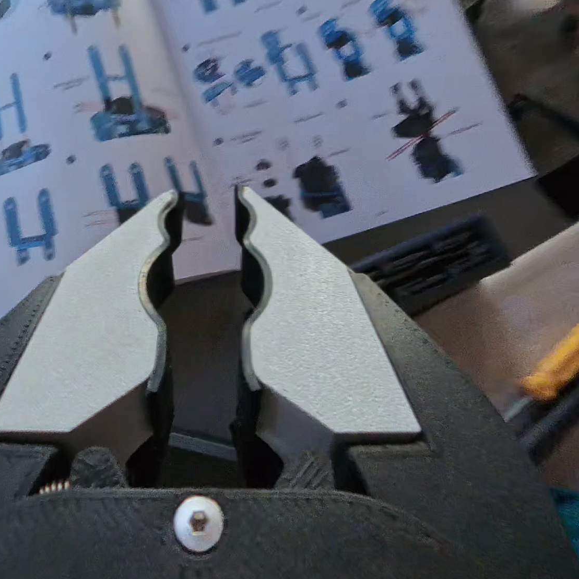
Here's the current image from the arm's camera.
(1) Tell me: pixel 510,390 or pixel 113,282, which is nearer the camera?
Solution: pixel 113,282
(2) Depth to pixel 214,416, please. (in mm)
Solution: approx. 255 mm
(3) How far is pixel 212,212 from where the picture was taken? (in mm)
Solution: approx. 281 mm
